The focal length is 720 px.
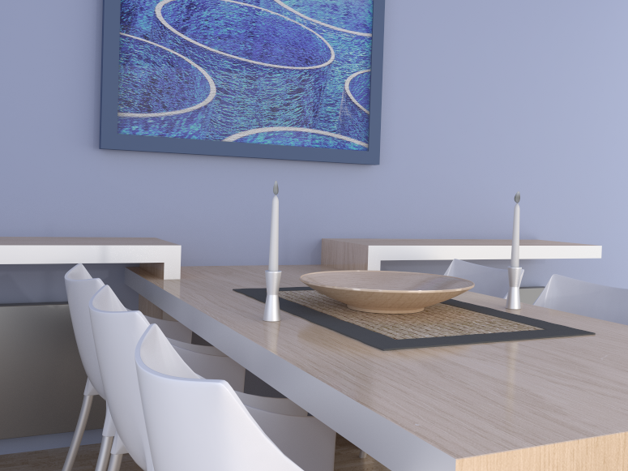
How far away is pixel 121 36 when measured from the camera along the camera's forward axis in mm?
2866

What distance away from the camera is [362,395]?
3.72ft

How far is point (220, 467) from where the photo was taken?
37.1 inches

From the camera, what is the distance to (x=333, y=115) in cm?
326

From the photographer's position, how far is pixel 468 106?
364 centimetres

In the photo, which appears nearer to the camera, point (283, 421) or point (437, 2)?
point (283, 421)

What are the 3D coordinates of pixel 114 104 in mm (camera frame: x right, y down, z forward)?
(-786, -519, 2869)

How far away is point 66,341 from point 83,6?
4.32ft

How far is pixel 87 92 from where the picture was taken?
9.49 ft

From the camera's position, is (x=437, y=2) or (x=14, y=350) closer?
(x=14, y=350)

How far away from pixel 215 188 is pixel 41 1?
0.99 m

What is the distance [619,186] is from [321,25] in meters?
2.07

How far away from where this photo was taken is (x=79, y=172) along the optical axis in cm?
290

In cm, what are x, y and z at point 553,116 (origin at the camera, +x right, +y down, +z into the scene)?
(131, -65, 387)

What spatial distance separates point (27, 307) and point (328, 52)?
165 centimetres

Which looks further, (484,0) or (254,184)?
(484,0)

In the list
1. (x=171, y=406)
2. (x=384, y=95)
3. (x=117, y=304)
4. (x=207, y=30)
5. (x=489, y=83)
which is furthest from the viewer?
(x=489, y=83)

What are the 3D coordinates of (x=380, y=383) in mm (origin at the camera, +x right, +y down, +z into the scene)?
(112, 248, 1206)

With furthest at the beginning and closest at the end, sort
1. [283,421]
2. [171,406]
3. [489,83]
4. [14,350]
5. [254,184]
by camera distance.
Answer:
1. [489,83]
2. [254,184]
3. [14,350]
4. [283,421]
5. [171,406]

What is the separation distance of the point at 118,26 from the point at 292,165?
0.94 metres

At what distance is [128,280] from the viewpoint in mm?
2913

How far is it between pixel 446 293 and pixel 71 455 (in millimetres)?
1364

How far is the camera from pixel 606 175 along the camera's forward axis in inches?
160
